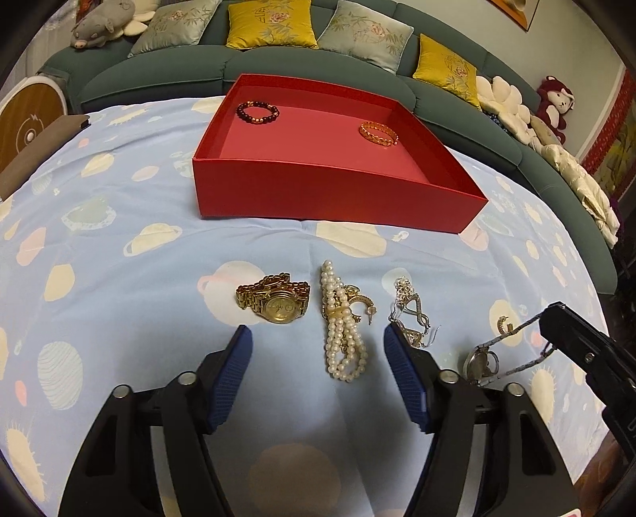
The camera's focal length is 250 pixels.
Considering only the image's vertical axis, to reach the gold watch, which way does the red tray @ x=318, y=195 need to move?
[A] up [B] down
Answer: [B] down
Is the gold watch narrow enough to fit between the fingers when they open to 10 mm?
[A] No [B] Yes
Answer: [A] No
